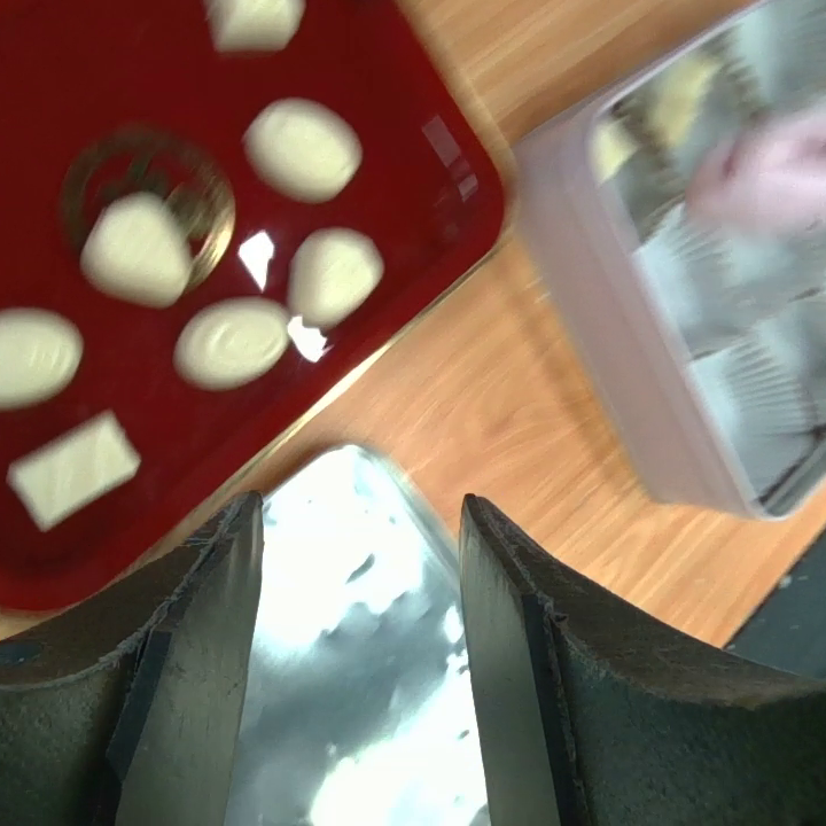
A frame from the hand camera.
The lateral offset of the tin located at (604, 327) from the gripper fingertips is 10 centimetres to the right.
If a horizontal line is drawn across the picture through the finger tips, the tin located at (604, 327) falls above it.
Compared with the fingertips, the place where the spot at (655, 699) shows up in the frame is lower.
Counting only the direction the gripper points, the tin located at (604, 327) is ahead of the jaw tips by 14 centimetres.
